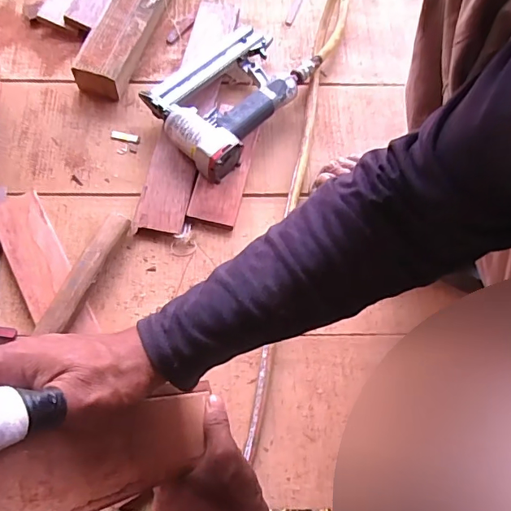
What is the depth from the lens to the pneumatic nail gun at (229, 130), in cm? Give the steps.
Opposite edges: (197, 170), (320, 55)
True span parallel to the image plane ≈ 24.1 cm
Apparent span = √((320 − 197)² + (170 − 55)²) = 168 px
Focal length ≈ 460 px
Depth = focal length × true span ÷ apparent span = 460 × 24.1 ÷ 168 = 66.0 cm
